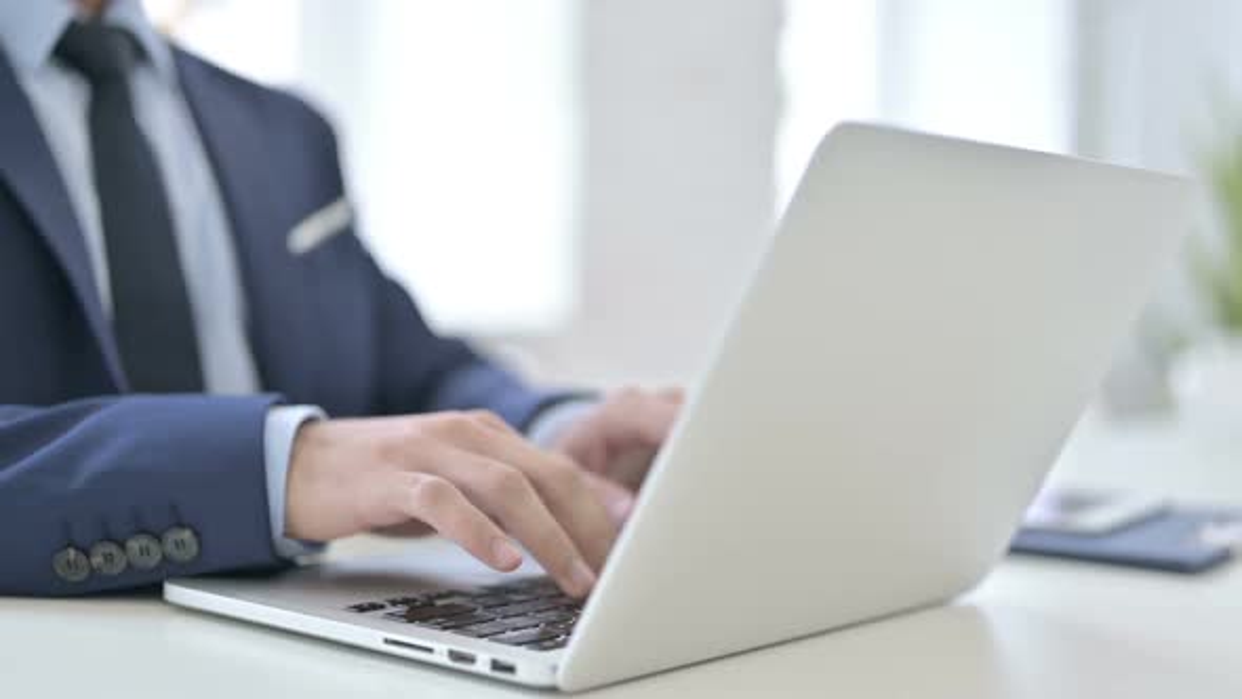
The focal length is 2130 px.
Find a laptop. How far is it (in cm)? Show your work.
Pixel: (813, 428)
Edge pixels: (215, 613), (1184, 192)
Size in pixels = √((1184 - 215)² + (613 - 192)²) = 1057 px
Physical size ≈ 43.2 cm
Distance from the camera = focal length × physical size / size in pixels = 2130 × 43.2 / 1057 = 87.1 cm
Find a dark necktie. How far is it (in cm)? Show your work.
Pixel: (133, 220)
Edge pixels: (91, 22), (167, 392)
Size in pixels = √((167 - 91)² + (392 - 22)²) = 378 px
Physical size ≈ 22.8 cm
Distance from the camera = focal length × physical size / size in pixels = 2130 × 22.8 / 378 = 128.5 cm
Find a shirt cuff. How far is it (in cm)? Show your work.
Pixel: (278, 472)
Edge pixels: (285, 407), (285, 556)
Size in pixels = 556 - 407 = 149 px
Physical size ≈ 7.1 cm
Distance from the camera = focal length × physical size / size in pixels = 2130 × 7.1 / 149 = 101.5 cm
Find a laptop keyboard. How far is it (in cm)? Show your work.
Pixel: (489, 613)
Edge pixels: (348, 607), (577, 617)
Size in pixels = √((577 - 348)² + (617 - 607)²) = 229 px
Physical size ≈ 10.0 cm
Distance from the camera = focal length × physical size / size in pixels = 2130 × 10.0 / 229 = 93.0 cm
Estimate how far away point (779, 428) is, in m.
0.816
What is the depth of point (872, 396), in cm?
85.8
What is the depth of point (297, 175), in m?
1.494
